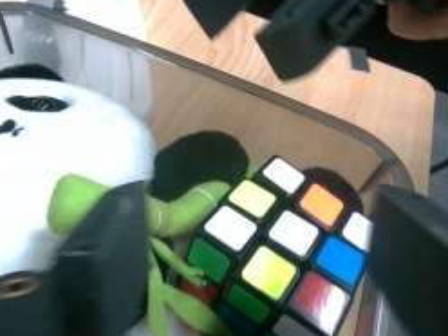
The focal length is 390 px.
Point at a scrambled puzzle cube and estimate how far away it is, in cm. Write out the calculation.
Pixel: (279, 248)
Endpoints: (218, 206), (346, 312)
Span in pixels = sqrt((346 - 218)^2 + (312 - 206)^2) = 166 px
Actual span ≈ 5.4 cm
Distance = focal length * actual span / span in pixels = 390 * 5.4 / 166 = 12.7 cm
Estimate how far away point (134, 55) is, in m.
0.211
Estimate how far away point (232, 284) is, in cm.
12.8
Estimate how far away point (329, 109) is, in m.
0.396
